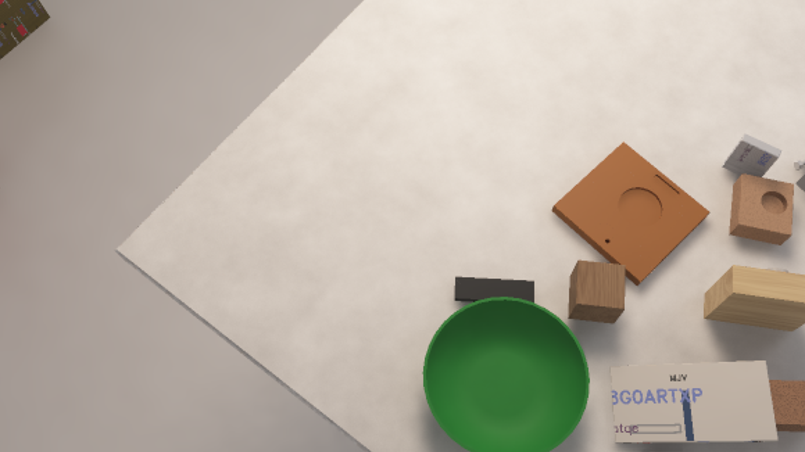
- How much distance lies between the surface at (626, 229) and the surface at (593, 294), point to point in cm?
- ~10.3 centimeters
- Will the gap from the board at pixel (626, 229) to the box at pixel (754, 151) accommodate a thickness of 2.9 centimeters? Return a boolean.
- true
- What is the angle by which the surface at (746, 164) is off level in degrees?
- ~90°
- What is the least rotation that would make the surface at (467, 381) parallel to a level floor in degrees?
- ~1°
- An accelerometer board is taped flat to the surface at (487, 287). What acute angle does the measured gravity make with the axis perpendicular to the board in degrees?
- ~0°
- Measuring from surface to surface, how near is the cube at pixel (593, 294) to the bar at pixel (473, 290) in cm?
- ~3.5 centimeters
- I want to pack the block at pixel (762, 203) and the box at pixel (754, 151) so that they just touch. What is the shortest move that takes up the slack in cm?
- ~0.7 centimeters
